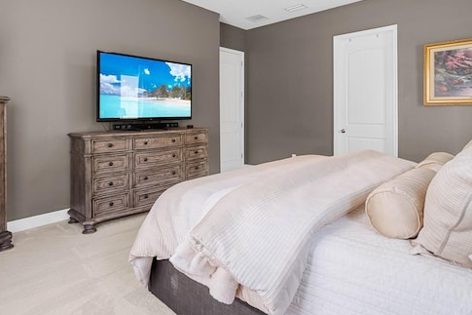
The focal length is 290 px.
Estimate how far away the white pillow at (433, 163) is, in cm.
186.5
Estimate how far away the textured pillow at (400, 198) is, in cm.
109.1
